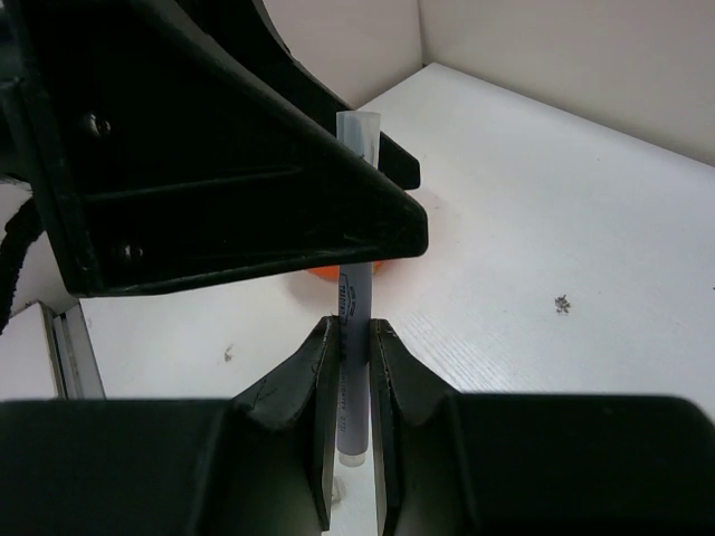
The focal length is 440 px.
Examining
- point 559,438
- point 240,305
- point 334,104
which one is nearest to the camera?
point 559,438

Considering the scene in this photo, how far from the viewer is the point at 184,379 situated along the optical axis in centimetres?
48.5

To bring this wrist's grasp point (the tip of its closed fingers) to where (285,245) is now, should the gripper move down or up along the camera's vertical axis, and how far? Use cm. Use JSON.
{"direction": "up", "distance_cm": 2.6}

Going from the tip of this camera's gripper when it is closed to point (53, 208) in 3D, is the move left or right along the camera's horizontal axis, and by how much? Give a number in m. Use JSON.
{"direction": "left", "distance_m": 0.066}

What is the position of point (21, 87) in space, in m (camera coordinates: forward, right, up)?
(0.087, -0.066, 0.036)

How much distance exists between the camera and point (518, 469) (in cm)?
3.0

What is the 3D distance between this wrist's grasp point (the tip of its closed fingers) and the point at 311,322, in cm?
35.0

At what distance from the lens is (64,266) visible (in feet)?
0.327

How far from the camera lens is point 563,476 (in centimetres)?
3.0

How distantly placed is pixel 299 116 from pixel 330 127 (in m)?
0.090

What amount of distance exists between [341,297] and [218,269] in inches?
1.80

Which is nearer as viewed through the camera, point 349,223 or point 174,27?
point 174,27

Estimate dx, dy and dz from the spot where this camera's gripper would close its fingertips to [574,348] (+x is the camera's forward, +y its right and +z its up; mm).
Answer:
(251, 202, -55)

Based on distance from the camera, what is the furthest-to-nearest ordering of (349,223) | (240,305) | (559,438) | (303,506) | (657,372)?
(240,305) → (657,372) → (349,223) → (303,506) → (559,438)

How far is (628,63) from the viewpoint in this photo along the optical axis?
1.691 ft

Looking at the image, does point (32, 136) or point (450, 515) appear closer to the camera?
point (450, 515)

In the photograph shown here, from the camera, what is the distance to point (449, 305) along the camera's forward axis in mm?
463

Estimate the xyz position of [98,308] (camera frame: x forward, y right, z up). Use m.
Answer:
(0.595, -0.347, -0.058)

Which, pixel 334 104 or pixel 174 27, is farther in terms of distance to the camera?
pixel 334 104

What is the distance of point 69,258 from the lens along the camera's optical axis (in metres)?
0.099

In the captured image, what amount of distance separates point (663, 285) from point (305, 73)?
0.408m

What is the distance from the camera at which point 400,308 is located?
476 mm

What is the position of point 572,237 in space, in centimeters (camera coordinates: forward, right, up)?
(48.0, 24.0, 3.2)

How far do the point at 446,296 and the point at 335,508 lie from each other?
23.1 cm

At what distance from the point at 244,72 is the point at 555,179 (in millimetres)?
523

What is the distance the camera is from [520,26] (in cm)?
61.0

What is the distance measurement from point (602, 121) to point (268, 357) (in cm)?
53.3
